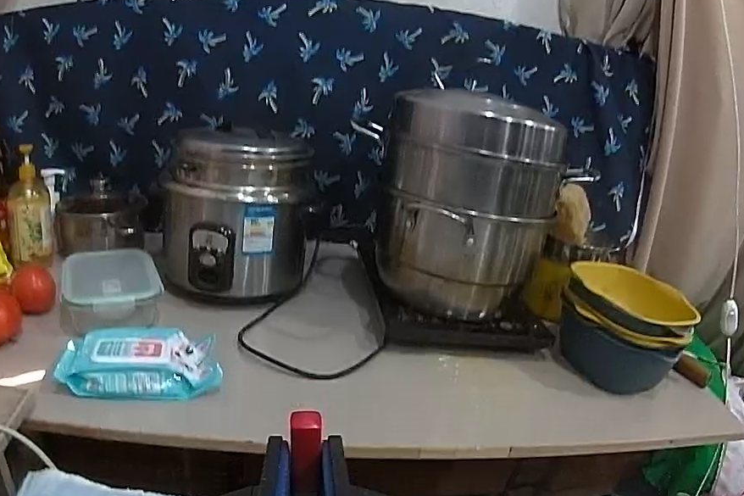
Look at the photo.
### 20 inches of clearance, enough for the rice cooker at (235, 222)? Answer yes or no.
yes

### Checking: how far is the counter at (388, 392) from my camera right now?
65.8 centimeters.

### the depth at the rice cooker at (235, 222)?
75.3 centimeters, roughly.

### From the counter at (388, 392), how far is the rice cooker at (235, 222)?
I get 32.7 centimeters.

